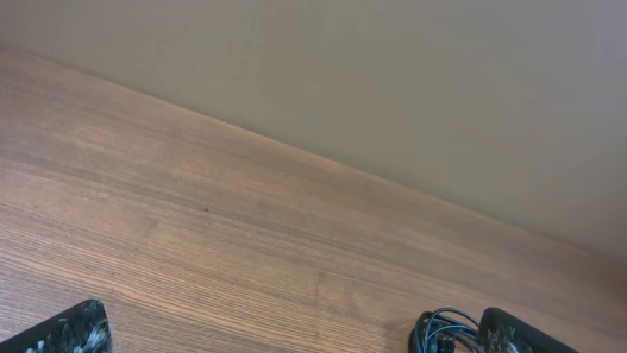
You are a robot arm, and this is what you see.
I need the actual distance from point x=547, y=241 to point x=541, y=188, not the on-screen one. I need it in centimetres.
About 9.7 cm, straight-line.
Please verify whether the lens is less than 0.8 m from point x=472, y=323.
yes
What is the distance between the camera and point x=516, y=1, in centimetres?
About 54.1 cm from the camera.
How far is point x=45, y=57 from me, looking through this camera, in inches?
I'd say 22.3 in.
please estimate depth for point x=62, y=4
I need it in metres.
It's about 0.535 m away.
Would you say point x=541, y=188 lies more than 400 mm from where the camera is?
yes
